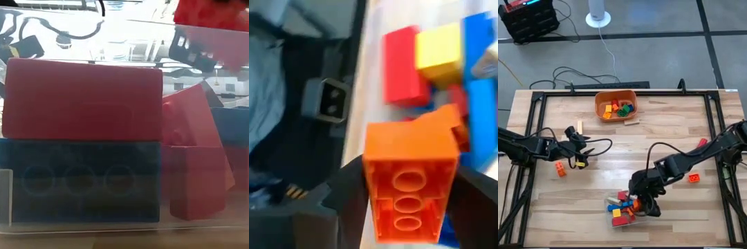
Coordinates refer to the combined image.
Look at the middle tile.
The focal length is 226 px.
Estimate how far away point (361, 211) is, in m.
0.09
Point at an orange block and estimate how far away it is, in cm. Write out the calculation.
Position in the image: (411, 172)
Edges: (364, 173), (456, 173)
Size in pixels = 456 - 364 = 92 px
Real size ≈ 3.3 cm
Depth = focal length * real size / size in pixels = 226 * 3.3 / 92 = 8.1 cm
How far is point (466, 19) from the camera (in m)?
0.18
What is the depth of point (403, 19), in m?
0.26
